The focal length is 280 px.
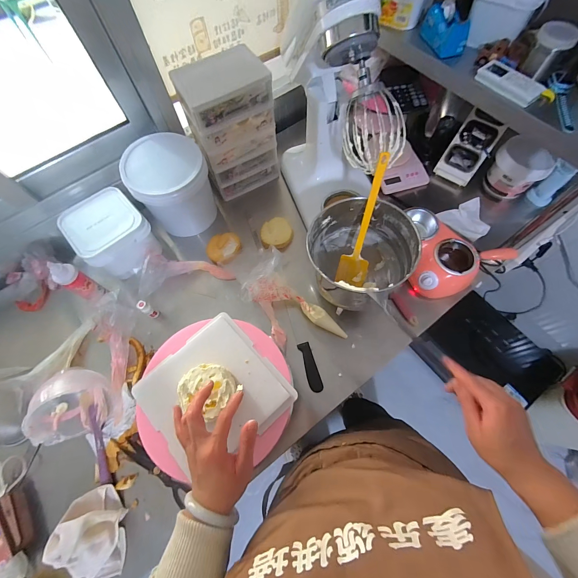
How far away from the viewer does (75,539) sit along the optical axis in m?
0.506

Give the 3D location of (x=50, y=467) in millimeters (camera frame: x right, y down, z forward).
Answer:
(-531, 397, 632)

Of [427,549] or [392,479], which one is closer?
[427,549]

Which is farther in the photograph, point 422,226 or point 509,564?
point 422,226

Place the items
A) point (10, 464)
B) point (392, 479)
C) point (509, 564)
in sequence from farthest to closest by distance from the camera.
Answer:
point (10, 464) → point (392, 479) → point (509, 564)

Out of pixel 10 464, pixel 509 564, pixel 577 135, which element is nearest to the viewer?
pixel 509 564

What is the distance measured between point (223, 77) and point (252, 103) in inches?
3.10

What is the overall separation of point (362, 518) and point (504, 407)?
218mm

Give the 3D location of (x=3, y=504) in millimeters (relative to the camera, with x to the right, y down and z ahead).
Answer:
(-573, 431, 568)

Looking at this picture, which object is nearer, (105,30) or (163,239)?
(105,30)

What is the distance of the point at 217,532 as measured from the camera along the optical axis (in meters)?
0.359

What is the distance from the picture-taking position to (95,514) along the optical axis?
53.6 cm

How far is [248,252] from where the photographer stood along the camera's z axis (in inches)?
30.16

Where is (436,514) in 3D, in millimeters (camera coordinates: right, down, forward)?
(140, 213, 266)

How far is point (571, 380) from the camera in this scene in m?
0.959

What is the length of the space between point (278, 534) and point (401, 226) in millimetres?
566

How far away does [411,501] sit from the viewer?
28.6 cm

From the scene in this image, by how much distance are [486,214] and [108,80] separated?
1064mm

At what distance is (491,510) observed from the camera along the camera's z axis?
0.257 metres

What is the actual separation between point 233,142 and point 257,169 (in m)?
0.135

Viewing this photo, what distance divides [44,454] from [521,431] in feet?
2.940

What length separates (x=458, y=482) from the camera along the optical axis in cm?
29.3

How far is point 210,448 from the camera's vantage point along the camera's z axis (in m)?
0.370
